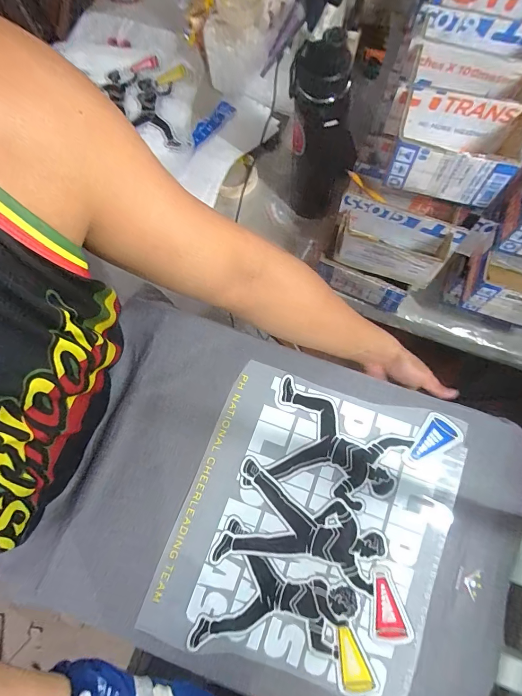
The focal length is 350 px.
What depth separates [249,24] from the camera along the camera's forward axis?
2.444 feet

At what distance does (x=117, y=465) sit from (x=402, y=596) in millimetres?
396

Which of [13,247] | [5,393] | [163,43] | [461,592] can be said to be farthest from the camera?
[163,43]

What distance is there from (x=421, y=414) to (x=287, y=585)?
0.278 m

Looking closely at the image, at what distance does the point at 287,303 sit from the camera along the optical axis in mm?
414

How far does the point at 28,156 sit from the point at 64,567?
0.448 m

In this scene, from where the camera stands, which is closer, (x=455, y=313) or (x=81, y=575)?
(x=81, y=575)

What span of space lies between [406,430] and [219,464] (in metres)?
0.254

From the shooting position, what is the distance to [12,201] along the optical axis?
20.6 centimetres

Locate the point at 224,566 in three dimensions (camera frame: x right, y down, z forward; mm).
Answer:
(-45, 275, 404)

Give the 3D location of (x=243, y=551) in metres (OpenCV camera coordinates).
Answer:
(-0.021, 0.258, 0.408)

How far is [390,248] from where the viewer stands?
20.43 inches

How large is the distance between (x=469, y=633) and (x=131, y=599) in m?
0.416

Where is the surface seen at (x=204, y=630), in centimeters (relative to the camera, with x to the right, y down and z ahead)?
(-6.8, 34.2, 38.3)

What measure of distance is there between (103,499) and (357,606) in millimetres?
345

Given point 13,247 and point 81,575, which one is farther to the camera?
point 81,575

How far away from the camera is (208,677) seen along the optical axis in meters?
0.368

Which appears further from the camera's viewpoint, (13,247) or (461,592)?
(461,592)

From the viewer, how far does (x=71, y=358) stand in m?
0.283

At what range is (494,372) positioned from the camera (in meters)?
0.698

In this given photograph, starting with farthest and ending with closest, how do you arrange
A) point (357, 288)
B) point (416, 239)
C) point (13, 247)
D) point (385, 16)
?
point (385, 16), point (357, 288), point (416, 239), point (13, 247)

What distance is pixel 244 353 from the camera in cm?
49.6

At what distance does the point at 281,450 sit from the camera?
0.449 m
